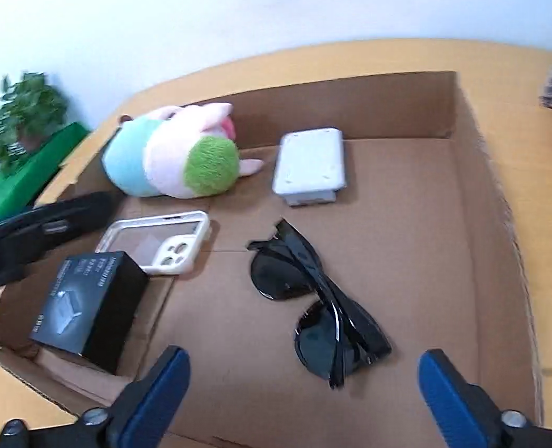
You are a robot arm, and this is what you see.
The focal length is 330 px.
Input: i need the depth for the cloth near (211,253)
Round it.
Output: I can't tell, because I don't see any cloth.
Input: Find any box. Give the pixel, then the depth in centimetres.
Output: (486,189), 18 centimetres
Input: What's the straight distance from pixel (359,287) over to pixel (311,252)? Round it.
Output: Straight line: 5 centimetres.
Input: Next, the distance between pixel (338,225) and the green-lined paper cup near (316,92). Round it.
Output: I can't find the green-lined paper cup in this picture.
Input: At what distance from the camera does pixel (126,100) appear? Round it.
Output: Around 96 centimetres.
